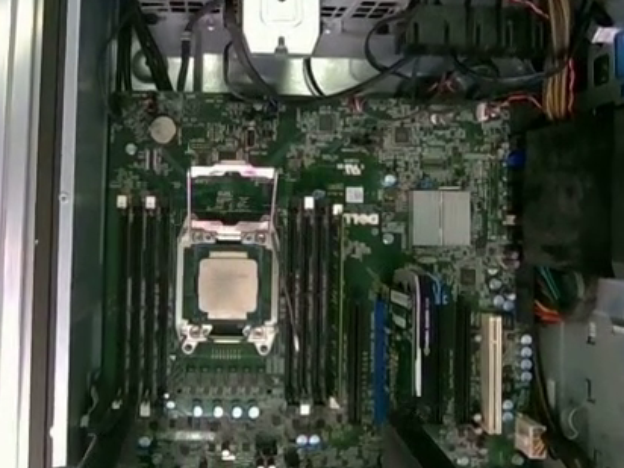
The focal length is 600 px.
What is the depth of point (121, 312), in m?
0.443
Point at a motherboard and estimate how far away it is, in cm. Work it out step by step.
Location: (311, 262)
Edge pixels: (105, 311), (515, 311)
Apparent span = 515 - 105 = 410 px
Physical span ≈ 30.8 cm
Distance from the camera = focal length * physical span / apparent span = 600 * 30.8 / 410 = 45.1 cm
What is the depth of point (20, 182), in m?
0.468
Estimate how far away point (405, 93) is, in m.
0.471
